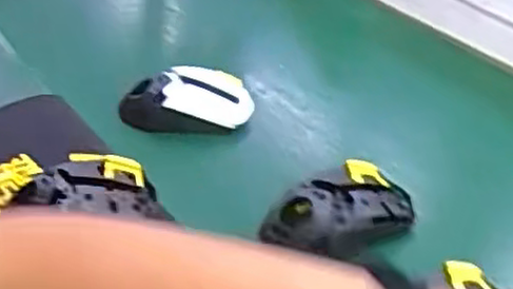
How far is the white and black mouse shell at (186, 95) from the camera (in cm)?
69.8
